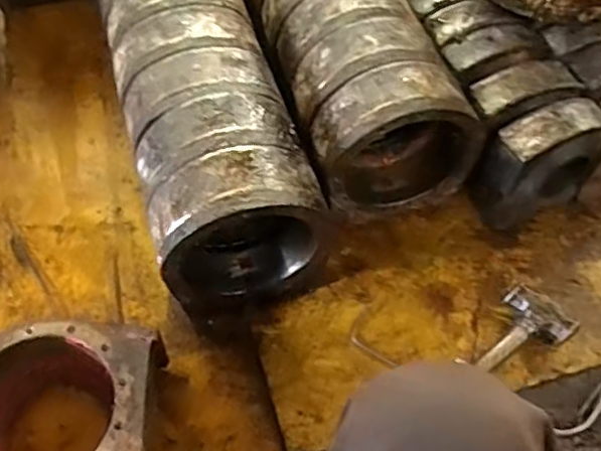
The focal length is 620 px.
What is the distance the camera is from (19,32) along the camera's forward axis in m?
1.121

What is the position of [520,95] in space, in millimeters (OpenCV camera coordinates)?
(300, -178, 863)

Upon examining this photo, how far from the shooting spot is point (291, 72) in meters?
0.918

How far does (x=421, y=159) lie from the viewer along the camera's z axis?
928 mm

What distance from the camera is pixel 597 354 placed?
2.802 feet

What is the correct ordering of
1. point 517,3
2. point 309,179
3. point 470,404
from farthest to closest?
point 517,3, point 309,179, point 470,404

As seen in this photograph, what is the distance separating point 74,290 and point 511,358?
0.613 m

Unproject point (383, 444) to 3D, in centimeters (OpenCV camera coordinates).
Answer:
(4.3, 11.5, 32.9)

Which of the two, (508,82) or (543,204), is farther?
(543,204)

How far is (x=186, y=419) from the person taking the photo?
799mm

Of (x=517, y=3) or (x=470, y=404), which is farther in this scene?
(x=517, y=3)

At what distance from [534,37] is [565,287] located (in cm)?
37.3

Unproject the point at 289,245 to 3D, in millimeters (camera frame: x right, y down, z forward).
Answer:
(-16, 28, 888)

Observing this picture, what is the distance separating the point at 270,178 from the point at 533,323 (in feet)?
1.348

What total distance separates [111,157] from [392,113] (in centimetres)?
48.1

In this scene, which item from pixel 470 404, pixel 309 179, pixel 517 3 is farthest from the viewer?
pixel 517 3

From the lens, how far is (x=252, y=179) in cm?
71.8

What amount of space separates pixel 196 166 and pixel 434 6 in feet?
1.625

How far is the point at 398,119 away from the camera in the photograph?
2.534ft

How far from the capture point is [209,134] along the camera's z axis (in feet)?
2.442

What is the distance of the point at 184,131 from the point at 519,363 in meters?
0.533

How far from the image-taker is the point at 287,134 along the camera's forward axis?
796 mm

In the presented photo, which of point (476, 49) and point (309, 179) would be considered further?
point (476, 49)
